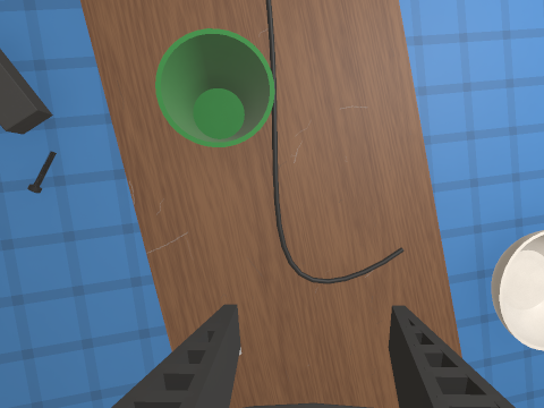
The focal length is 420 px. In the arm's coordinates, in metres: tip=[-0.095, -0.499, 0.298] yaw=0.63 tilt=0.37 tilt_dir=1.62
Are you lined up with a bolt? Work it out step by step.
Bolt: pixel (42, 173)
Going straight down, the gripper lands at: (254, 223)
Gap right in the picture ≈ -0.169 m
Gap up in the picture ≈ 0.044 m
Picture right, in the arm's axes = (cos(yaw), sin(yaw)) = (cos(0.63), sin(0.63)) = (0.808, 0.589)
Picture up, in the arm's axes = (-sin(yaw), cos(yaw)) = (-0.589, 0.808)
Move = gap right · picture right + gap up · picture up = -0.169 · (0.808, 0.589) + 0.044 · (-0.589, 0.808) = (-0.162, -0.064) m
Target = tip + move = (-0.095, -0.499) + (-0.162, -0.064) = (-0.257, -0.563) m
Distance to move = √((-0.162)² + (-0.064)²) = 0.174 m
Lined up (within 0.02 m)? 0.174 ≥ 0.02, so no
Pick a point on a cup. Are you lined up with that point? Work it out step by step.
Cup: pixel (214, 87)
Going straight down, the gripper lands at: (254, 223)
Gap right in the picture ≈ -0.033 m
Gap up in the picture ≈ 0.117 m
Picture right, in the arm's axes = (cos(yaw), sin(yaw)) = (cos(0.63), sin(0.63)) = (0.808, 0.589)
Picture up, in the arm's axes = (-sin(yaw), cos(yaw)) = (-0.589, 0.808)
Move = gap right · picture right + gap up · picture up = -0.033 · (0.808, 0.589) + 0.117 · (-0.589, 0.808) = (-0.096, 0.075) m
Target = tip + move = (-0.095, -0.499) + (-0.096, 0.075) = (-0.191, -0.424) m
Distance to move = √((-0.096)² + 0.075²) = 0.122 m
Lined up (within 0.02 m)? 0.122 ≥ 0.02, so no
